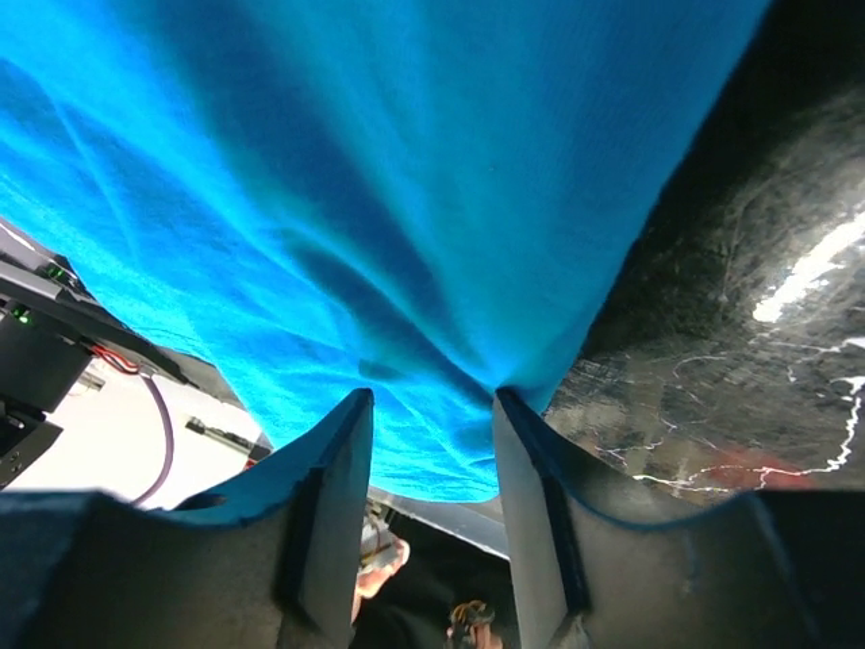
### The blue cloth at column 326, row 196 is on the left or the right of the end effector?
Left.

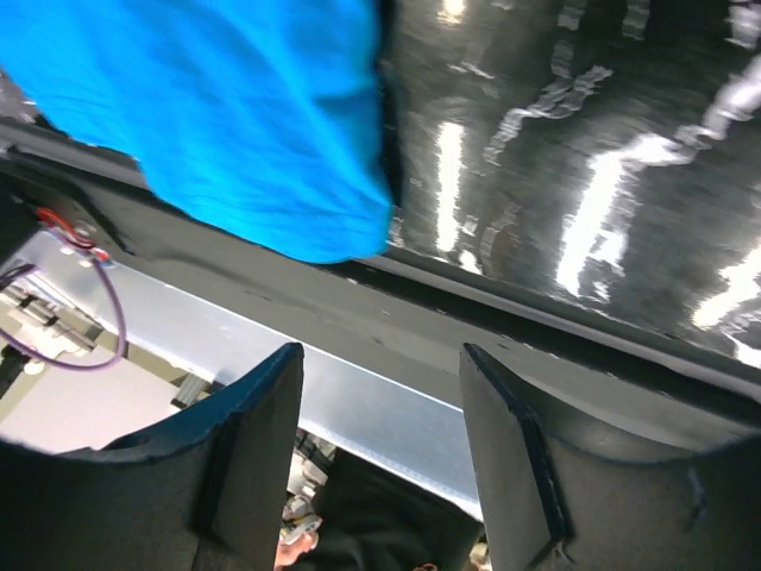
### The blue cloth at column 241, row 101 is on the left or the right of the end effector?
Left.

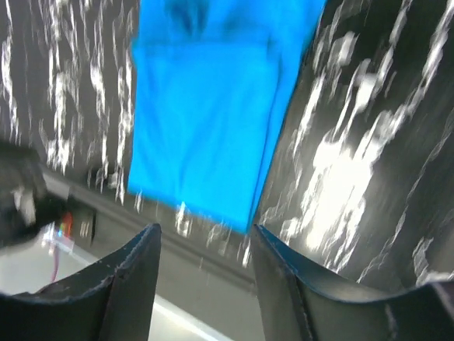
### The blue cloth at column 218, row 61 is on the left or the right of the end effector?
Right.

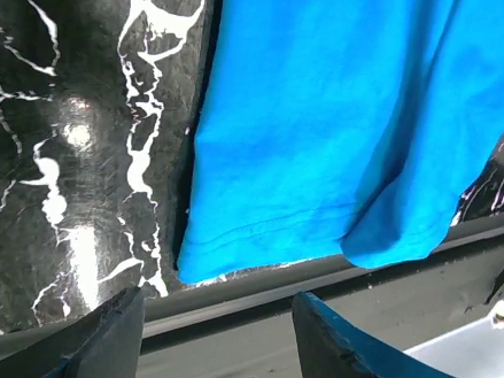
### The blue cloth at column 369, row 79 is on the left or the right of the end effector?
Right.

